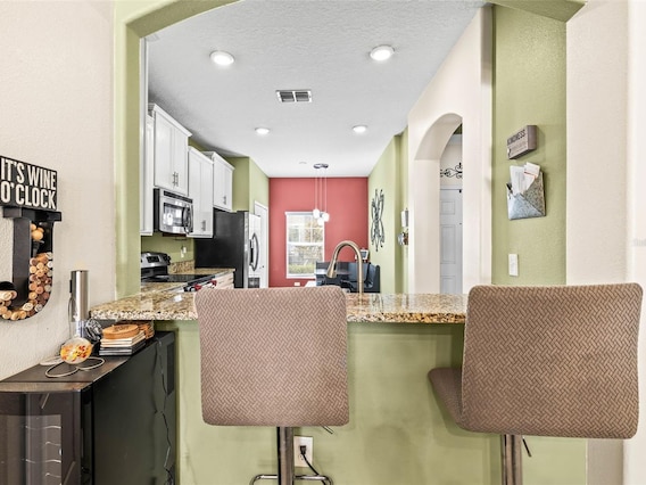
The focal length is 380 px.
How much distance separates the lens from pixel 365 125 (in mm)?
4325

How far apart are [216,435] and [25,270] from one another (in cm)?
99

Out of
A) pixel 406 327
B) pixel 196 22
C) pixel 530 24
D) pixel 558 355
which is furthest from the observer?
pixel 196 22

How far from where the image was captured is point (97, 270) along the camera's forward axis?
145 centimetres

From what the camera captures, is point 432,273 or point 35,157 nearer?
point 35,157

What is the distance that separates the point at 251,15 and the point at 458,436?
2434 millimetres

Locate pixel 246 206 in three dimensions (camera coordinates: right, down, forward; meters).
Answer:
(-1.20, -0.56, 5.90)

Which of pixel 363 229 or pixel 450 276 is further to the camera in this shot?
pixel 363 229

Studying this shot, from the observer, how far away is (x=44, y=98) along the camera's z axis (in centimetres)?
117

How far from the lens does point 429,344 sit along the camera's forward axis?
1.56 m

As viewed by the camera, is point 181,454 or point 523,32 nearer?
point 181,454

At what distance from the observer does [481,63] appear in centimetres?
224

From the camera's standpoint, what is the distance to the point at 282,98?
3487 millimetres

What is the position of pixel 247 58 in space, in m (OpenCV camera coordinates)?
(-0.55, -1.33, 2.75)

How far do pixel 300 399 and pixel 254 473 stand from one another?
749 millimetres

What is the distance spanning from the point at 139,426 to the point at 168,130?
9.62 ft

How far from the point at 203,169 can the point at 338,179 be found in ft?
11.1

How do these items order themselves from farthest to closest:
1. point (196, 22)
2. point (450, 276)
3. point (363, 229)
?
point (363, 229) → point (450, 276) → point (196, 22)

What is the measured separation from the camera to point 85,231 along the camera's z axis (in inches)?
54.2

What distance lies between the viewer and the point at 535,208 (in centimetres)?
179

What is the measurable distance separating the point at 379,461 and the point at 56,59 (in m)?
1.90

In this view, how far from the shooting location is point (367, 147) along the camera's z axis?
17.3ft

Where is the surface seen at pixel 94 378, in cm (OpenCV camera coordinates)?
(-63, 37, 102)
